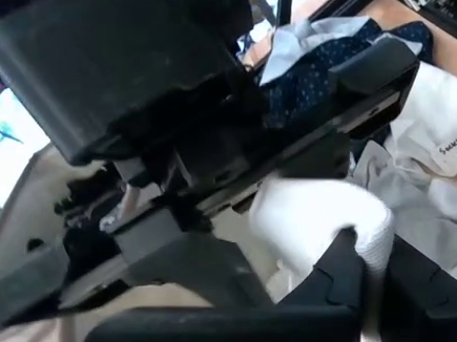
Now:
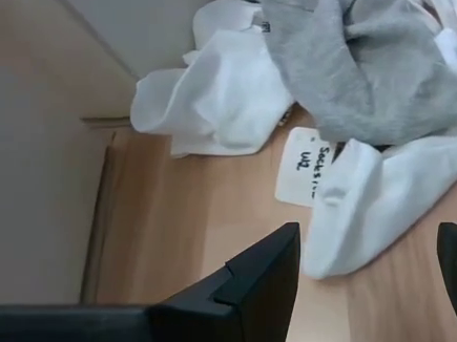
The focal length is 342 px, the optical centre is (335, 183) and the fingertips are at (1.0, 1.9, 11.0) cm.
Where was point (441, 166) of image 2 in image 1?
out of view
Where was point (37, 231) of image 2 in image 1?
out of view
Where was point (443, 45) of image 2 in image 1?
[437, 198]
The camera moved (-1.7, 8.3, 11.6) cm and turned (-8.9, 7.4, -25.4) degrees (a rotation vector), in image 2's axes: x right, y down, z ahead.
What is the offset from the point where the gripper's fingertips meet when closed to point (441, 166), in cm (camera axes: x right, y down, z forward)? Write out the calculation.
In image 1: out of view, so can't triangulate
Depth by eye ≈ 19.6 cm
Right of the camera = (x − centre x) × depth / focal length = (441 − 335) × 19.6 / 342 = 6.1 cm
Down from the camera = (y − centre y) × depth / focal length = (166 − 183) × 19.6 / 342 = -1.0 cm
From the fingertips = (right, down, depth) − fingertips = (6.1, -1.0, 19.6) − (1.0, 1.9, 11.0) = (5.1, -2.9, 8.6) cm
Is that point where the fingertips would close? no
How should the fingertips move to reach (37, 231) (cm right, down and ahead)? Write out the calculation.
In image 1: out of view, so can't triangulate
Depth by eye ≈ 19.6 cm
Right of the camera ≈ -17.4 cm
Down from the camera ≈ 2.8 cm
From the fingertips = (right, down, depth) − fingertips = (-17.4, 2.8, 19.6) − (1.0, 1.9, 11.0) = (-18.4, 0.9, 8.6) cm
Is that point where the fingertips would close? no
